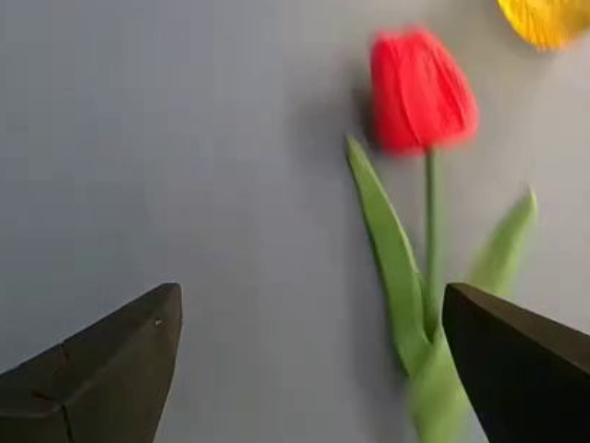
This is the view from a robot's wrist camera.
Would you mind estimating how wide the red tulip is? ~0.033 meters
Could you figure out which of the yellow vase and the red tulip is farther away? The yellow vase
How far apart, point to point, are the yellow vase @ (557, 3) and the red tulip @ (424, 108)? ~0.118 meters
